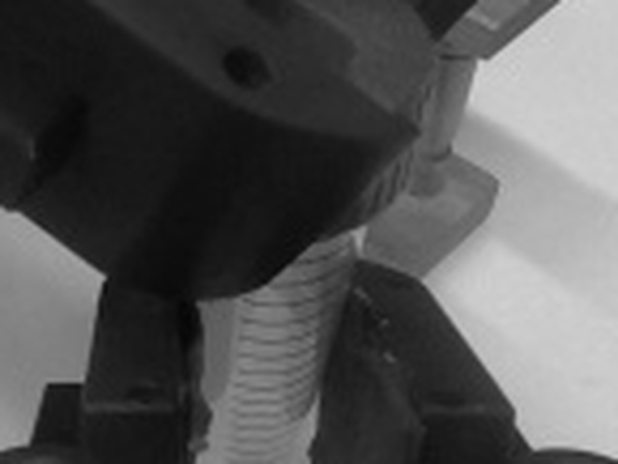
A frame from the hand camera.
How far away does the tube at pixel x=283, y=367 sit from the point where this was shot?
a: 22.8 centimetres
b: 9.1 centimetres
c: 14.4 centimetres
b
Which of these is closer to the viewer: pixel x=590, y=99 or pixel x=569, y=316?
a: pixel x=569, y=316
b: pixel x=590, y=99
a
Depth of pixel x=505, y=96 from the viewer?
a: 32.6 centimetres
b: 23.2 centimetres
a
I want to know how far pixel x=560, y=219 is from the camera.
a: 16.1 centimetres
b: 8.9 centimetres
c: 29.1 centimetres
c
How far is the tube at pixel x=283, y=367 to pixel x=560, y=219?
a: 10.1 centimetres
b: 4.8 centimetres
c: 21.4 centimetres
c
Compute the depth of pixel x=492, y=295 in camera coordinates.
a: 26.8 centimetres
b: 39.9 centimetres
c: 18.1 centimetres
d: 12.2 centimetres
a
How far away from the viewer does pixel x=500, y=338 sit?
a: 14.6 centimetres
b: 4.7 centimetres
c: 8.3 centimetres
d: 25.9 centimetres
d
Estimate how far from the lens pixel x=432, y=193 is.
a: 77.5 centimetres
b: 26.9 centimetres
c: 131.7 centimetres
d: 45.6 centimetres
b
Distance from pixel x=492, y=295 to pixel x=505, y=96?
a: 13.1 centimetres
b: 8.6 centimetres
b
